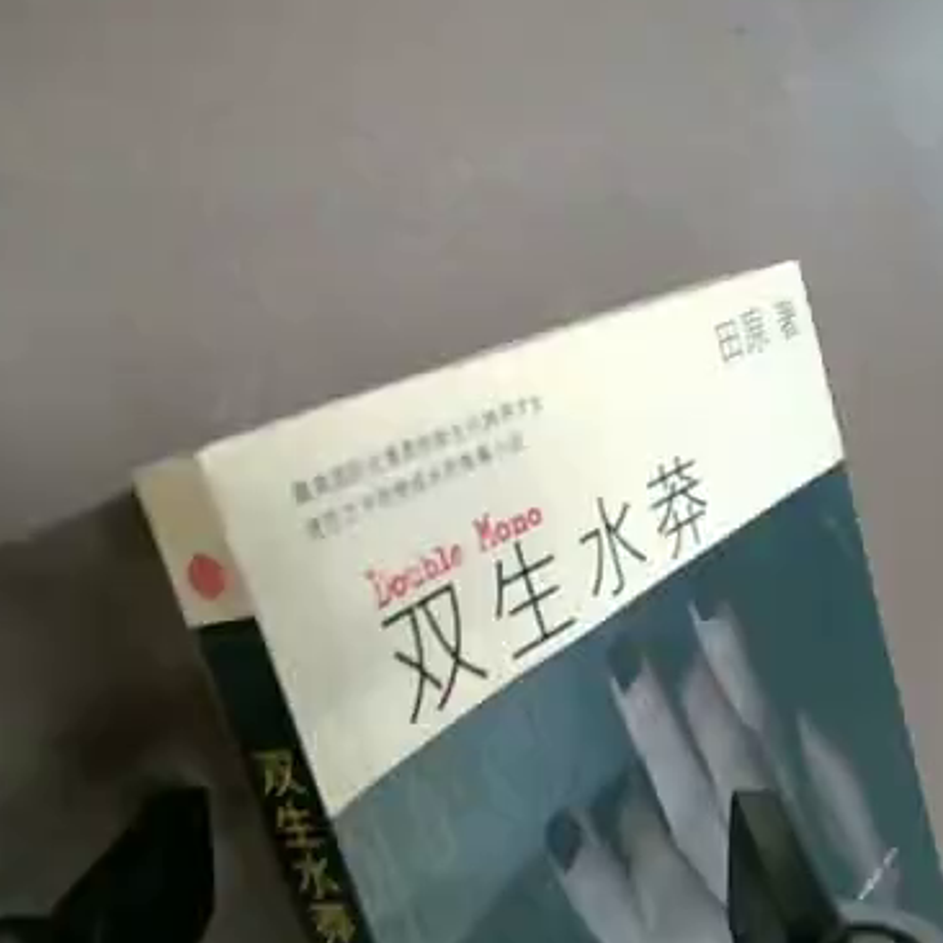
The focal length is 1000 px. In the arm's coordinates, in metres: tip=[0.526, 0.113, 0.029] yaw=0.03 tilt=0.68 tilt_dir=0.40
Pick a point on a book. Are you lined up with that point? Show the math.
Book: at (575, 712)
Spot straight below the gripper: (474, 814)
Offset right in the image: about 0.018 m
Offset up in the image: about 0.014 m
Image right, in the arm's axes = (cos(yaw), sin(yaw)) = (cos(0.03), sin(0.03)) = (1.000, 0.030)
Image up, in the arm's axes = (-sin(yaw), cos(yaw)) = (-0.030, 1.000)
Move = offset right * image right + offset up * image up = 0.018 * (1.000, 0.030) + 0.014 * (-0.030, 1.000) = (0.018, 0.015) m
New position = tip + move = (0.526, 0.113) + (0.018, 0.015) = (0.544, 0.128) m
Distance to move = sqrt(0.018^2 + 0.015^2) = 0.023 m
Lined up (within 0.02 m)? 0.023 >= 0.02, so no
